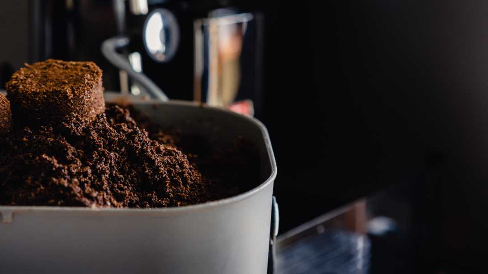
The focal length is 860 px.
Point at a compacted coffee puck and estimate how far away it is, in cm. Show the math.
Position in the image: (56, 93)
Endpoints: (8, 96), (102, 89)
Span in the image = √((102 − 8)² + (96 − 89)²) = 94 px
Actual span ≈ 5.8 cm
Depth = focal length × actual span ÷ span in the image = 860 × 5.8 ÷ 94 = 53.1 cm
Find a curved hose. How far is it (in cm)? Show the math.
Position in the image: (128, 68)
Endpoints: (104, 40), (163, 100)
Span in the image = √((163 − 104)² + (100 − 40)²) = 84 px
Actual span ≈ 7.2 cm
Depth = focal length × actual span ÷ span in the image = 860 × 7.2 ÷ 84 = 73.7 cm
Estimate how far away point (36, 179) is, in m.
0.499
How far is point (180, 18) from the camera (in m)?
0.931
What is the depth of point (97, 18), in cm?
85.3
